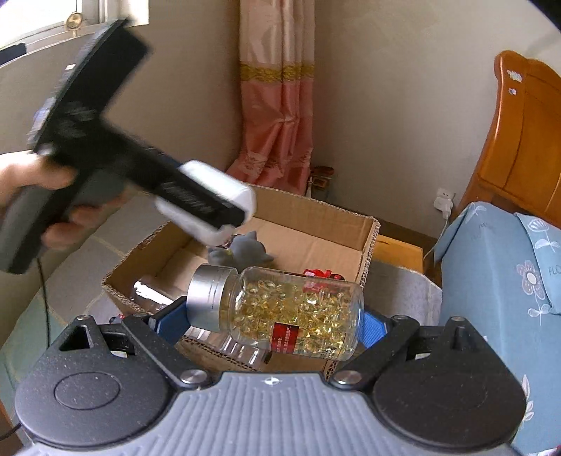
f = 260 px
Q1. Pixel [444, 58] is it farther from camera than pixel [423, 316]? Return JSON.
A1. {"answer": true}

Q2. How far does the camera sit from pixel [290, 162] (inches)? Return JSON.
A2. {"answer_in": 36.9}

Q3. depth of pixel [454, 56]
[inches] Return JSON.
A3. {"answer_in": 23.6}

